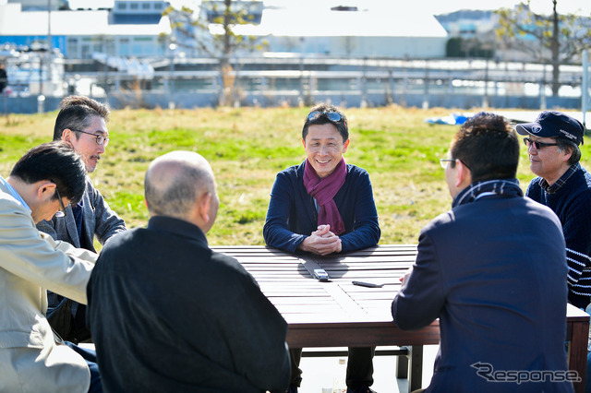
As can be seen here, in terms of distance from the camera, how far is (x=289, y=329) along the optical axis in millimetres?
2645

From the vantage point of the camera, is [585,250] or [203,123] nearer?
[585,250]

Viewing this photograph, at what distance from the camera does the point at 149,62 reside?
38344mm

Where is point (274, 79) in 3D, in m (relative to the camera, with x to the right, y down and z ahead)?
(-0.67, -3.77, 22.33)

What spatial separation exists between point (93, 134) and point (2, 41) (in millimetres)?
49531

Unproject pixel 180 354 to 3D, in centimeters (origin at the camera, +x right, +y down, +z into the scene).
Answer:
(-35, 48, 209)

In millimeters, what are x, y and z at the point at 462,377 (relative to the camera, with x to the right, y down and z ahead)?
(551, 600, 2287)

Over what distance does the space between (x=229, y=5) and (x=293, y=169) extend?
21224 millimetres

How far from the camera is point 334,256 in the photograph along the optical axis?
3.84 m

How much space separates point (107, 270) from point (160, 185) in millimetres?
303

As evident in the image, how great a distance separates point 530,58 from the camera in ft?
160

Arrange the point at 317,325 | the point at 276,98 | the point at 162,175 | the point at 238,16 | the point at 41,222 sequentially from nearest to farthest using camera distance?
the point at 162,175
the point at 317,325
the point at 41,222
the point at 276,98
the point at 238,16

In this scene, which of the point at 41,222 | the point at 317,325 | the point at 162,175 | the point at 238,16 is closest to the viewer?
the point at 162,175

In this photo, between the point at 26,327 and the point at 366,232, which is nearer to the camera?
the point at 26,327

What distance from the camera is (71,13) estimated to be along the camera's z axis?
50.8 meters

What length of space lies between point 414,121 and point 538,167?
1166 cm

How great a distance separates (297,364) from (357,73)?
23503mm

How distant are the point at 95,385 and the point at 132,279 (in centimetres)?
84

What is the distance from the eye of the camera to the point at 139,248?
2.09 metres

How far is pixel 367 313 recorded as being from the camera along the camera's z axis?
279 cm

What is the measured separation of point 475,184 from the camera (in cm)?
241

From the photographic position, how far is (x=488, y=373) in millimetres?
2260

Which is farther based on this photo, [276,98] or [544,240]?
[276,98]
